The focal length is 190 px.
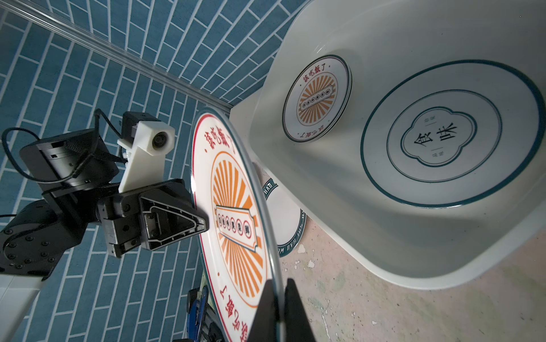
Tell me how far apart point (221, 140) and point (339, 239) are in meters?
0.183

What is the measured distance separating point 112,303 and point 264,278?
775 millimetres

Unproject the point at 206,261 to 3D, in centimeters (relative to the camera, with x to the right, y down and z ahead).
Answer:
(-7.7, 8.3, 20.7)

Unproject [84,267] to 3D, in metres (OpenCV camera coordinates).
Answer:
(-0.573, 0.245, 0.568)

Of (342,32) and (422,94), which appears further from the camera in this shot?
(342,32)

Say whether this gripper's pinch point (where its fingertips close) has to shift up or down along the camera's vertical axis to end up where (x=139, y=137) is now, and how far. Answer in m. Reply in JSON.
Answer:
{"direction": "up", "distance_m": 0.090}

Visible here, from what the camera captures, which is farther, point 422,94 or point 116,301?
point 116,301

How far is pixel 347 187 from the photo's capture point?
0.341 metres

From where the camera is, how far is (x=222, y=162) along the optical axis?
15.2 cm

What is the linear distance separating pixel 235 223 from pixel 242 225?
0.044 ft

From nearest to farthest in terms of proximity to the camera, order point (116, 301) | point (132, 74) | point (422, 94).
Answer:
point (422, 94) < point (116, 301) < point (132, 74)

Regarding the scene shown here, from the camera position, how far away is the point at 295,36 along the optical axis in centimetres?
42.3

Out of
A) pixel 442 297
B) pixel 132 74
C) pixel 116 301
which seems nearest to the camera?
pixel 442 297

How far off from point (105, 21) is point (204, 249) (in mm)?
696

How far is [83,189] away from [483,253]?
0.403m

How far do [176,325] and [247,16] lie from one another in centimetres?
96.8

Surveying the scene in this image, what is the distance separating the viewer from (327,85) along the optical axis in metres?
0.405

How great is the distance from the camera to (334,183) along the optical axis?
1.192 ft

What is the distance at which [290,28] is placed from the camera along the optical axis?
414mm

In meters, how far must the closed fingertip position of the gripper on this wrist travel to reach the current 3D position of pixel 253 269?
0.042

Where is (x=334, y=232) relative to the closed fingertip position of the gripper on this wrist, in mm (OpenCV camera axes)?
(74, 14, 153)

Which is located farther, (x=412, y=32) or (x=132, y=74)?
(x=132, y=74)

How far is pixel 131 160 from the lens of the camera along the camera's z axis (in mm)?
202

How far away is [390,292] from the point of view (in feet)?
0.880

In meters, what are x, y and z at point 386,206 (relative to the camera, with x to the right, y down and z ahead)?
(0.163, 0.038, 0.288)

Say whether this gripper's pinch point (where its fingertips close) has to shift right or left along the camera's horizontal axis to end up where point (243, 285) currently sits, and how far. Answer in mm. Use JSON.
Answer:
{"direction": "left", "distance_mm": 26}

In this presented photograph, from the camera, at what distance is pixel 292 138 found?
17.33 inches
